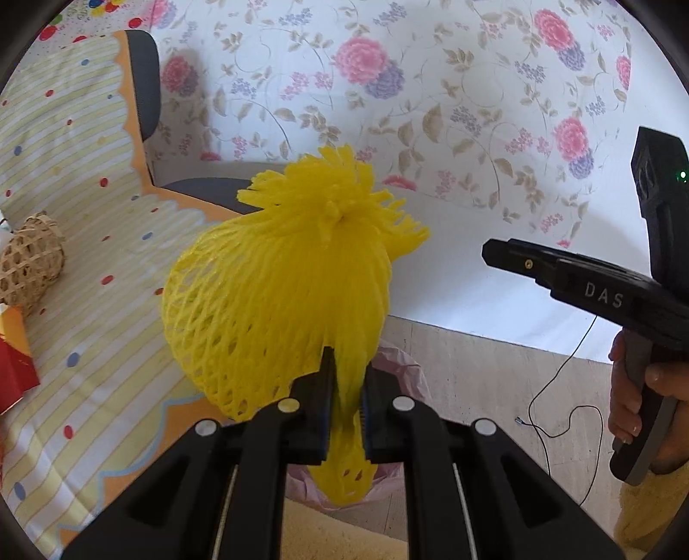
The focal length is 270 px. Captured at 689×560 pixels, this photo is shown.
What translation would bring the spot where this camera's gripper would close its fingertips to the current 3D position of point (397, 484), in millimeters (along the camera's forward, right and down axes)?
(121, 64, 197)

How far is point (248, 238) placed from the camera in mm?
129

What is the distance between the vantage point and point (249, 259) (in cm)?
12.4

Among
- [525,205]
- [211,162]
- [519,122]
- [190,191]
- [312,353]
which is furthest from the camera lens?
[211,162]

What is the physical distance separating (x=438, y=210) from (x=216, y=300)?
563 millimetres

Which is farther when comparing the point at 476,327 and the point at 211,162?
the point at 476,327

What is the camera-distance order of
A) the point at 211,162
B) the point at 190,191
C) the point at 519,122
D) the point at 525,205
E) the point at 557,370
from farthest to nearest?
1. the point at 557,370
2. the point at 211,162
3. the point at 525,205
4. the point at 519,122
5. the point at 190,191

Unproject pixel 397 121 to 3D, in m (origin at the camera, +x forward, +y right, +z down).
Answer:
(0.459, 0.109, -0.347)

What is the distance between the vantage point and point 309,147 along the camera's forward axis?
53.3 cm

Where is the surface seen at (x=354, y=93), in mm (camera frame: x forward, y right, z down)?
(433, 22, -402)

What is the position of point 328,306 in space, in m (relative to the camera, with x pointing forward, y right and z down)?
(0.116, -0.007, 0.007)

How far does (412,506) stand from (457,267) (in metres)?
0.688

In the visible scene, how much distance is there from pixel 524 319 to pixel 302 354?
0.865 m

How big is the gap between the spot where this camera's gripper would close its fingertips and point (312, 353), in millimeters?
21

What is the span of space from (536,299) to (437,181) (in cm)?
49.0

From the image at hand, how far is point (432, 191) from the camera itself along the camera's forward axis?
21.39 inches

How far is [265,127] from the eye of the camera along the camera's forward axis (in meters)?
0.512

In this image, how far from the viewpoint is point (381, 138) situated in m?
0.491

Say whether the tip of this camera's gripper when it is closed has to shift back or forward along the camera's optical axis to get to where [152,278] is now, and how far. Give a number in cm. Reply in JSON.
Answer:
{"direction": "forward", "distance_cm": 6.3}

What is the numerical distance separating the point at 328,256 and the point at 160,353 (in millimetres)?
134

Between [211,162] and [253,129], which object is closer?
[253,129]

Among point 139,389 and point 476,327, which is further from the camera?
point 476,327

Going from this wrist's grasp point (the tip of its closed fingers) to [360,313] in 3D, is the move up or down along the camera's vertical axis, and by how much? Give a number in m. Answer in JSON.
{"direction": "up", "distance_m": 0.026}

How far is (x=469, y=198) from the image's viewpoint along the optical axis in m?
0.532

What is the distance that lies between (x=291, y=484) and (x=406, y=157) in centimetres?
60.4

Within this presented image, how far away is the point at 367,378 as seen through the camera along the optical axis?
94mm

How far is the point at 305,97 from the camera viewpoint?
0.453m
